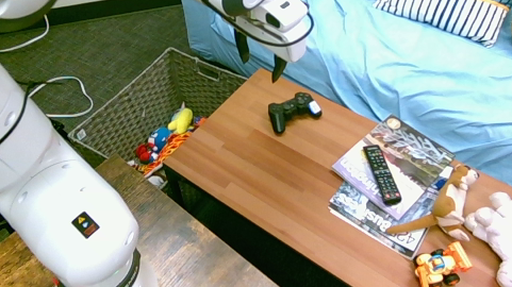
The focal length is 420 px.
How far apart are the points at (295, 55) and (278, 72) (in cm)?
9.8
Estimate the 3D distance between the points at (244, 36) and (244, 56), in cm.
5.9
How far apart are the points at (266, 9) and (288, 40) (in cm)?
6.9
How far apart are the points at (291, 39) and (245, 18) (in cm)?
12.1
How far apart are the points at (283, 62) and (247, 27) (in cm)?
10.0
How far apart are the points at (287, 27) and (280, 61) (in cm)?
11.4
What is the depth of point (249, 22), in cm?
80.5
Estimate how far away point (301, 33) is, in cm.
74.6
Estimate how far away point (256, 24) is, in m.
0.794
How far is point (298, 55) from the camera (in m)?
0.772
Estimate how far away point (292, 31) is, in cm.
73.3
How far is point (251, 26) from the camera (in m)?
0.806
